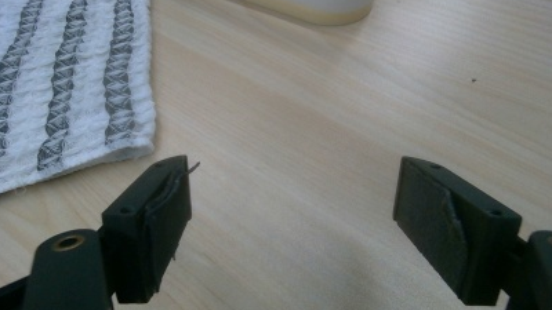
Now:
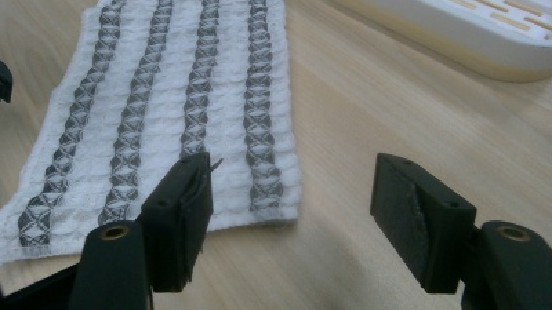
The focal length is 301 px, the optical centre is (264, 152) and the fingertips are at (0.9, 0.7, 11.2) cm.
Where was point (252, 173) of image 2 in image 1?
[112, 118]
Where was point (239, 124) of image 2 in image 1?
[100, 84]
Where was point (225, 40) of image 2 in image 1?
[92, 23]
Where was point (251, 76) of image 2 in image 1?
[114, 47]
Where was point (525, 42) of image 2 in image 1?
out of view
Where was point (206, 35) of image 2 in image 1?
[74, 20]
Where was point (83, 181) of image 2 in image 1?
out of view
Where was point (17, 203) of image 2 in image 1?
out of view
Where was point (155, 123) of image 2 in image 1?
[24, 96]
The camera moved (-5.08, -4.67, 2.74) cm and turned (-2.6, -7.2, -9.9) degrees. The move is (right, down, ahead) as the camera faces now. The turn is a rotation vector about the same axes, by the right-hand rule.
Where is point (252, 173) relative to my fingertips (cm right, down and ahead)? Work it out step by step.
Match in image 1: (112, 118)
Lens distortion: small
Without the rotation = (112, 118) rotated by (2.6, 7.2, 9.9) degrees = (164, 85)
Parallax in x = 164 − 252 = -88 px
Pixels from centre = 164 − 264 = -100 px
Depth = (focal length × move right − pixels from centre × move ahead) / parallax = (301 × (-5.08) − (-100) × 2.74) / (-88) = (-1529.08 − (-274)) / (-88) = -1255.08 / (-88) = 14.3 cm
Right of the camera = (x − centre x) × depth / focal length = (252 − 264) × 14.3 / 301 = -0.6 cm
Down from the camera = (y − centre y) × depth / focal length = (173 − 152) × 14.3 / 301 = 1.0 cm
From the fingertips = (right, down, depth) − fingertips = (-0.6, 1.0, 14.3) − (0.9, 0.7, 11.2) = (-1.5, 0.3, 3.1) cm
Between the fingers? no
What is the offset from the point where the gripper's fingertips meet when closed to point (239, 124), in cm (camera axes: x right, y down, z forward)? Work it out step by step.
Match in image 1: (100, 84)
Lens distortion: small
Without the rotation = (100, 84) rotated by (2.6, 7.2, 9.9) degrees = (159, 51)
Parallax in x = 159 − 239 = -80 px
Pixels from centre = 159 − 264 = -105 px
Depth = (focal length × move right − pixels from centre × move ahead) / parallax = (301 × (-5.08) − (-105) × 2.74) / (-80) = (-1529.08 − (-287.7)) / (-80) = -1241.38 / (-80) = 15.5 cm
Right of the camera = (x − centre x) × depth / focal length = (239 − 264) × 15.5 / 301 = -1.3 cm
Down from the camera = (y − centre y) × depth / focal length = (124 − 152) × 15.5 / 301 = -1.4 cm
From the fingertips = (right, down, depth) − fingertips = (-1.3, -1.4, 15.5) − (0.9, 0.7, 11.2) = (-2.2, -2.1, 4.3) cm
Between the fingers? no
